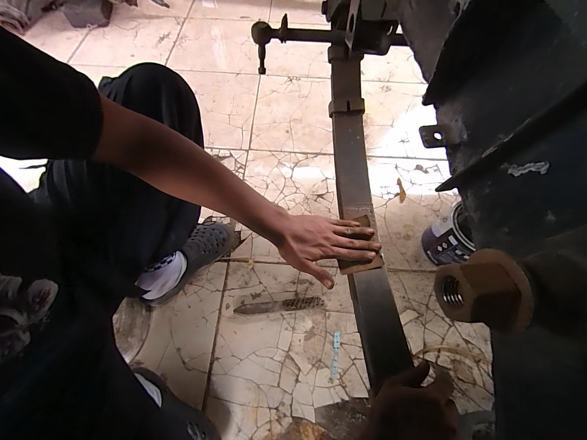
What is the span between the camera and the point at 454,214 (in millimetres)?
608

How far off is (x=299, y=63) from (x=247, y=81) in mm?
243

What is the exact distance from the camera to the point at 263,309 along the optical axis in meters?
0.628

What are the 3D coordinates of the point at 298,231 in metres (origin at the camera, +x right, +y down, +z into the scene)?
(0.008, 0.019, 0.433)

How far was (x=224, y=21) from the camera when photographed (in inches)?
45.07

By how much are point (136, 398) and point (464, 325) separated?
70.6cm

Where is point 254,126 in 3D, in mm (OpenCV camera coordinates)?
(-138, -338, 917)

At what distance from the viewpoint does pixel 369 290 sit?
1.431 ft

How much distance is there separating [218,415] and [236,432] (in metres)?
0.051

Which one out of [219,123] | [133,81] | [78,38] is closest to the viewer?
[133,81]

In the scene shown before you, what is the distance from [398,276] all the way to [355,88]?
0.484 metres

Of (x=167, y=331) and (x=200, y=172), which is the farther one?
(x=167, y=331)

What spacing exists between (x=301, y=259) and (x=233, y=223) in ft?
1.241

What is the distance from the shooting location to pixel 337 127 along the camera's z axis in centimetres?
53.6

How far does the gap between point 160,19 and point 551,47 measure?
1424 millimetres

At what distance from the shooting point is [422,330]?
2.079 ft

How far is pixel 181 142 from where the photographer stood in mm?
349

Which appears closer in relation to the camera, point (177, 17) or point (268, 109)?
point (268, 109)

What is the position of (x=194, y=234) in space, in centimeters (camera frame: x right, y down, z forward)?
(-26.2, 3.8, 67.4)

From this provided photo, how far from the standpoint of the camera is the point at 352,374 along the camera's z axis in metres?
0.595

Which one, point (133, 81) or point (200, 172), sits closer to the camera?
point (200, 172)

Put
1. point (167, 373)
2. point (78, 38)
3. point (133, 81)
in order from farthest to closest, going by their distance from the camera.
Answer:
point (78, 38) → point (167, 373) → point (133, 81)

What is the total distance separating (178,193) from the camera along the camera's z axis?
1.224ft
